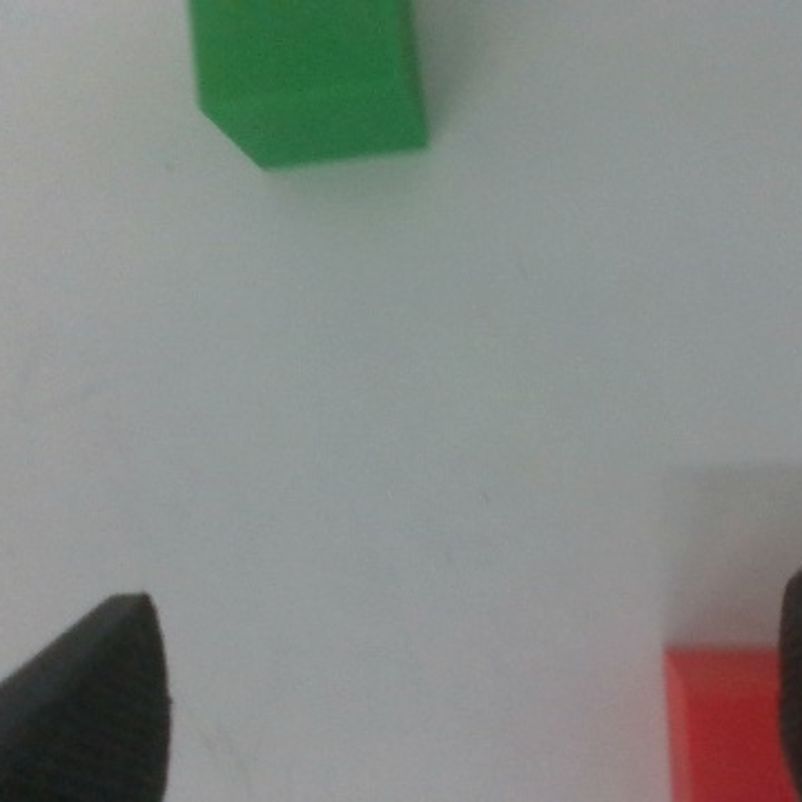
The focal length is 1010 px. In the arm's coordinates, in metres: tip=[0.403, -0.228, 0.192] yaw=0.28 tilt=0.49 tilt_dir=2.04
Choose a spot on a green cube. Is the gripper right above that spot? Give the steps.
Green cube: pixel (308, 67)
Where the gripper would land: (541, 562)
Error right in the picture ~ -0.049 m
Error up in the picture ~ 0.126 m
Picture right, in the arm's axes = (cos(yaw), sin(yaw)) = (cos(0.28), sin(0.28)) = (0.961, 0.276)
Picture up, in the arm's axes = (-sin(yaw), cos(yaw)) = (-0.276, 0.961)
Move = error right * picture right + error up * picture up = -0.049 * (0.961, 0.276) + 0.126 * (-0.276, 0.961) = (-0.082, 0.108) m
New position = tip + move = (0.403, -0.228) + (-0.082, 0.108) = (0.321, -0.120) m
Length of the move = sqrt((-0.082)**2 + 0.108**2) = 0.136 m
Lined up (within 0.02 m)? 0.136 >= 0.02, so no
